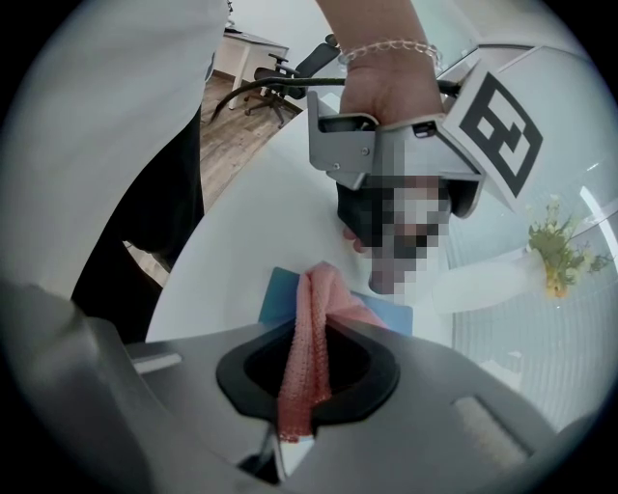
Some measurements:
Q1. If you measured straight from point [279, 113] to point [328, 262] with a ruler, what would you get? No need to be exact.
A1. about 206 cm

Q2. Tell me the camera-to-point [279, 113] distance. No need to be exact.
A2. about 139 cm

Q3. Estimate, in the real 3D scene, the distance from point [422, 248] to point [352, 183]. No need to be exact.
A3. about 7 cm

